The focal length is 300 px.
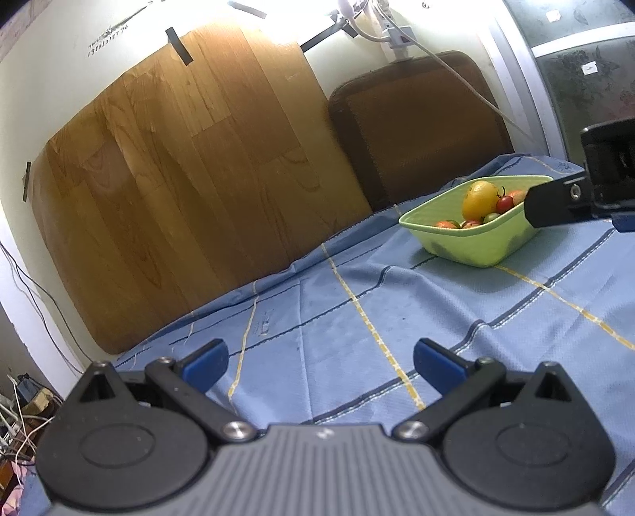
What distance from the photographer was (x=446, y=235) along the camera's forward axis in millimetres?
288

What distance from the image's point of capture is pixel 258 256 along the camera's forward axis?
0.579 meters

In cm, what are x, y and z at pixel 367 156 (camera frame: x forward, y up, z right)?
(53.4, 21.9, 8.1)

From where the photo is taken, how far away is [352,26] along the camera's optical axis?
0.392 m

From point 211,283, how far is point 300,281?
0.207m

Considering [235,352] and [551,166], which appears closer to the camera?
[235,352]

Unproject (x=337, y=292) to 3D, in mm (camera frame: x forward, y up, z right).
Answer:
(410, -29, 17)

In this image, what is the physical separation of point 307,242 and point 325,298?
19.8 centimetres

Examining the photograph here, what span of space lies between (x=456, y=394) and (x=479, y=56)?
29.98 inches

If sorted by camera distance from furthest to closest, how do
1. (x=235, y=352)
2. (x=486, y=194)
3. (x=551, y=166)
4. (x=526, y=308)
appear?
(x=551, y=166) → (x=235, y=352) → (x=486, y=194) → (x=526, y=308)

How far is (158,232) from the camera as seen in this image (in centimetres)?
54.1

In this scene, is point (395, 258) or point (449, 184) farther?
point (449, 184)

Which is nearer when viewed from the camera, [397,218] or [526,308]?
[526,308]

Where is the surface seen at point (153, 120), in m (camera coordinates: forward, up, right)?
(0.468, 0.306, -0.348)

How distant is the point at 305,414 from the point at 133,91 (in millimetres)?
666

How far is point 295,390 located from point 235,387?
7.7cm

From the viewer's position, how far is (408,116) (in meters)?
0.509

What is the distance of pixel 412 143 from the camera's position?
20.86 inches

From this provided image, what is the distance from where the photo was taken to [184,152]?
500mm

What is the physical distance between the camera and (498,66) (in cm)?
48.4

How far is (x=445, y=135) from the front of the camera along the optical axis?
1.741 ft

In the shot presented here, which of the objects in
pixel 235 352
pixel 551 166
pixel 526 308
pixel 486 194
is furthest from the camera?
pixel 551 166

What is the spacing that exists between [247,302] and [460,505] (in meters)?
0.550
